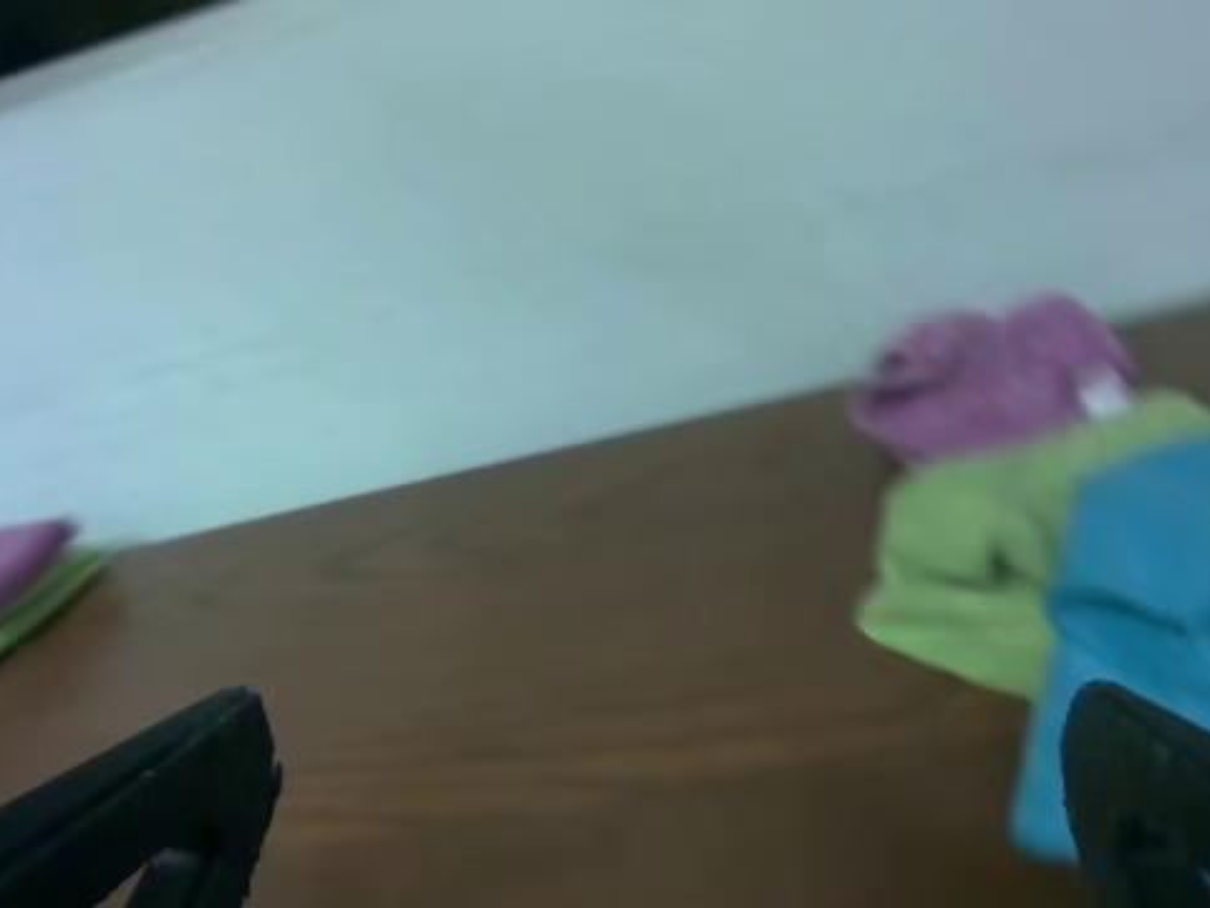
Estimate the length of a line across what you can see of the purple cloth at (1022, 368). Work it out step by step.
Actual size: about 17.6 cm
Edges: (850, 412), (1119, 345)
Size in pixels = sqrt((1119 - 850)^2 + (412 - 345)^2) = 277 px
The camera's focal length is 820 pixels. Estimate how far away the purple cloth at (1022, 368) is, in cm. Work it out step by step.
Depth = focal length * actual size / size in pixels = 820 * 17.6 / 277 = 52.1 cm
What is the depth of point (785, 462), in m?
0.565
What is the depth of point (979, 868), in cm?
29.4
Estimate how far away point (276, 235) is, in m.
0.631
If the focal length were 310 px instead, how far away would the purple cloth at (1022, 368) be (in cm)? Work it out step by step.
Depth = focal length * actual size / size in pixels = 310 * 17.6 / 277 = 19.7 cm
